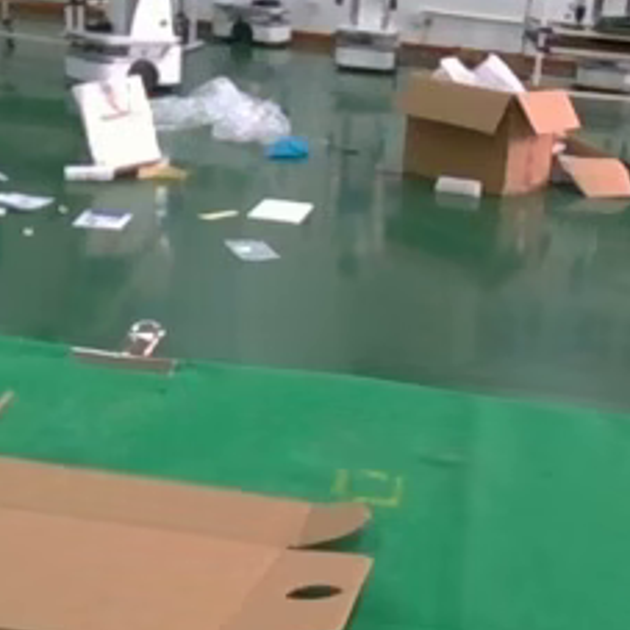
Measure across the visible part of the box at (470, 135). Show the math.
True size ≈ 56.7 cm
Edge pixels: (405, 127), (554, 146)
Size in pixels = √((554 - 405)² + (146 - 127)²) = 150 px
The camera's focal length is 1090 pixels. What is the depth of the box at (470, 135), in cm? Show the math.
Distance from the camera = focal length · true size / size in pixels = 1090 · 56.7 / 150 = 412.0 cm
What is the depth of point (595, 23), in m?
5.518
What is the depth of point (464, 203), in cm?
404.7
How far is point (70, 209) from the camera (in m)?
3.529
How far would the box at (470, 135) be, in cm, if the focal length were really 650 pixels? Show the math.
Distance from the camera = focal length · true size / size in pixels = 650 · 56.7 / 150 = 245.7 cm
